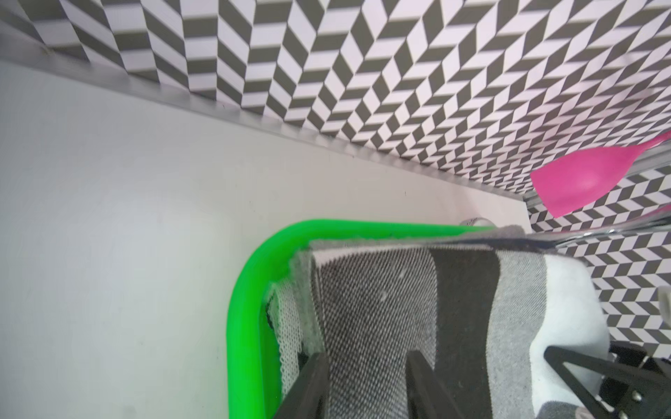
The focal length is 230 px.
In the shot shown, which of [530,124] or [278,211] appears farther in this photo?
[530,124]

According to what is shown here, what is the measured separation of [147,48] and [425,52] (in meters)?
0.27

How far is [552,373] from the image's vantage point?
252 mm

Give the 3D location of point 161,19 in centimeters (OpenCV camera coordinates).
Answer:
(-15.0, -15.1, 19.3)

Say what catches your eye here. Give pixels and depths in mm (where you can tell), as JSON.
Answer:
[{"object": "pink glass", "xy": [581, 185]}, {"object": "scarf", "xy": [378, 308], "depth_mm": 131}]

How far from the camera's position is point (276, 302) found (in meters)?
0.16

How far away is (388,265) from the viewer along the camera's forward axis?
0.14 m

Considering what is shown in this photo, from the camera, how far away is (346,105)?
11.89 inches

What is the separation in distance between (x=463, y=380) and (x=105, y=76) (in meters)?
0.42

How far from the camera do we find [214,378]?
209 mm

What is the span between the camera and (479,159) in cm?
47.1

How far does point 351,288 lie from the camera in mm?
125

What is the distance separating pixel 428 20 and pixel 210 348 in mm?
341

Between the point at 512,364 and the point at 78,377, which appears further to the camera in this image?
the point at 512,364

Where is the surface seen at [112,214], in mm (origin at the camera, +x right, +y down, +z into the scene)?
(-195, 0, 198)

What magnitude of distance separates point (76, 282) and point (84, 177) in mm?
82

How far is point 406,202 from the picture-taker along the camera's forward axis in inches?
16.18

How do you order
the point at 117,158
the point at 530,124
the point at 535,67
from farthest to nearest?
the point at 530,124
the point at 535,67
the point at 117,158
